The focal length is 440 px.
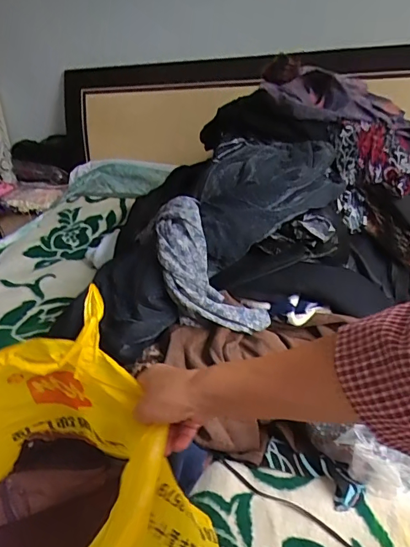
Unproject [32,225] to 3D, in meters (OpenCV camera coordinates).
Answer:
(-0.647, -0.181, 1.636)

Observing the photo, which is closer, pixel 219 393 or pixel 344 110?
pixel 219 393

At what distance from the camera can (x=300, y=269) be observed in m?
0.852

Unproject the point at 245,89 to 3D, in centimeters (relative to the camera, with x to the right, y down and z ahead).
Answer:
(13.2, -60.2, 142.6)

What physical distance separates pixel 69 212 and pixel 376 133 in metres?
1.085

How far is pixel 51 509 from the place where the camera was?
0.586m

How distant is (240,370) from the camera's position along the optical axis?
40.7 centimetres

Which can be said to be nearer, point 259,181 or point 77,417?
point 77,417

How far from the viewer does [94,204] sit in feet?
5.135

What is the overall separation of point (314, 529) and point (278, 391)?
14.69 inches

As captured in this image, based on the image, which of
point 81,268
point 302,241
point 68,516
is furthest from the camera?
point 81,268

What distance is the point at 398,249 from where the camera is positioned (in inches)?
39.58

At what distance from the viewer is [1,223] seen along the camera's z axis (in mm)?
1989

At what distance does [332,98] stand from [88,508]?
0.965 meters

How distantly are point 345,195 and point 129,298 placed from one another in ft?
1.798

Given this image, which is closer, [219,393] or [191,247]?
[219,393]

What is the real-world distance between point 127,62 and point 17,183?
0.861 meters

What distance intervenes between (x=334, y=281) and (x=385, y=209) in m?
0.240

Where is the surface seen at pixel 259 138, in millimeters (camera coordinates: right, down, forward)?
(141, -346, 1122)

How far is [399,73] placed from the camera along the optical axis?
133.5 cm

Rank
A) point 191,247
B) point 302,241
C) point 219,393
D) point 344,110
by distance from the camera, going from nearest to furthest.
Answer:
1. point 219,393
2. point 191,247
3. point 302,241
4. point 344,110

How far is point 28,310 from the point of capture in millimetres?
1192

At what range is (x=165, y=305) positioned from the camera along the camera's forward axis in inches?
30.75
